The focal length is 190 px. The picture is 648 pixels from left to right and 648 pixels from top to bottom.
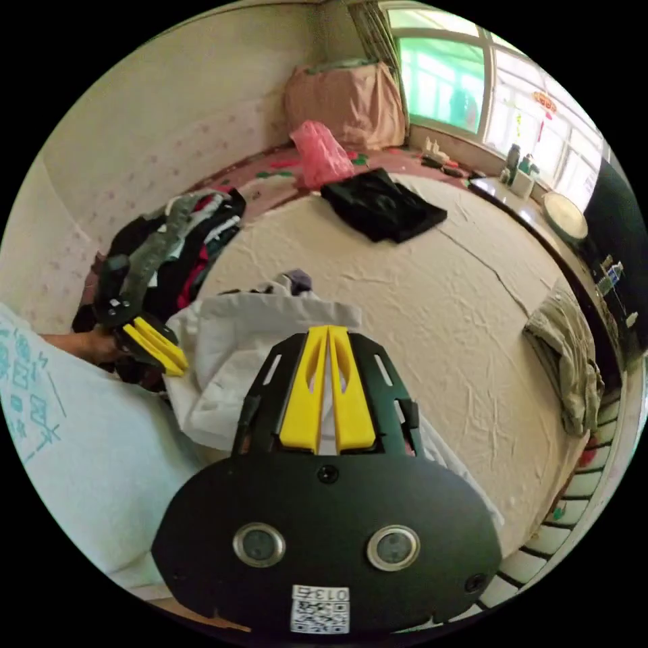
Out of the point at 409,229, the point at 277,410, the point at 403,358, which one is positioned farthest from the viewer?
the point at 409,229

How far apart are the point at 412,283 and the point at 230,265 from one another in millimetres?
474

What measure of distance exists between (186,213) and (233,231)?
0.606 ft

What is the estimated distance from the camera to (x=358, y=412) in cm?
6.7

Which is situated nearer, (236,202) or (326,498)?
(326,498)

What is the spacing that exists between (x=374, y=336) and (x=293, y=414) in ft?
0.982

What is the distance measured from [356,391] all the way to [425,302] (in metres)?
0.360

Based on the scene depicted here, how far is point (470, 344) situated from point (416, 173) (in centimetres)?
106.0

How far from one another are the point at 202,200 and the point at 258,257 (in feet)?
1.144

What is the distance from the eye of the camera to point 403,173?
0.782 metres

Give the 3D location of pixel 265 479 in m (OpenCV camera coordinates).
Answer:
(-0.017, 0.043, 0.042)

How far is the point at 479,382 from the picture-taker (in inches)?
11.02

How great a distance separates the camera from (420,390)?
0.295 m

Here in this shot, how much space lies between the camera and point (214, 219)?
52.3cm

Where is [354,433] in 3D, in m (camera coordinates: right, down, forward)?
(0.010, 0.037, 0.060)

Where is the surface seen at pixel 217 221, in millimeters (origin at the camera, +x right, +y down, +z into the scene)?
(-374, -374, 533)

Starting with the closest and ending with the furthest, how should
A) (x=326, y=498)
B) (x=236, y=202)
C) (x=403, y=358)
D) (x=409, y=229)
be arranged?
(x=326, y=498) → (x=403, y=358) → (x=409, y=229) → (x=236, y=202)

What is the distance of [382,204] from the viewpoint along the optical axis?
437 mm

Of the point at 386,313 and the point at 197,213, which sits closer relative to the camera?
the point at 386,313

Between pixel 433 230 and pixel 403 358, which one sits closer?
pixel 403 358

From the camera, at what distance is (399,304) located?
1.209 ft

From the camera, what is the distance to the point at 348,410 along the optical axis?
0.224 ft

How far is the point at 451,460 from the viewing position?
22.7 centimetres
